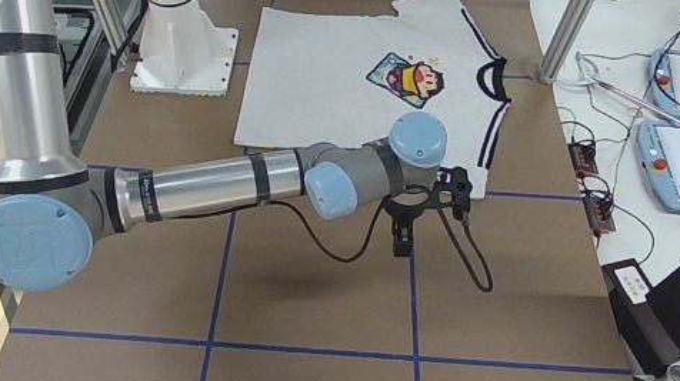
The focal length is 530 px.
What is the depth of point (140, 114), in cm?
137.0
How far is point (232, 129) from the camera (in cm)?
134.1
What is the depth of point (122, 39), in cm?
141.1
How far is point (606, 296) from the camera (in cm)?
108.7
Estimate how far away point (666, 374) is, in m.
1.06
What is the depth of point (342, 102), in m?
1.39
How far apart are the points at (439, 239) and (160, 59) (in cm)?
89.2
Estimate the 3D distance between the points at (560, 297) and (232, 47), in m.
1.05
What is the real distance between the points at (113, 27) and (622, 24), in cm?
160.3
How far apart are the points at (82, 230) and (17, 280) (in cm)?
8.9
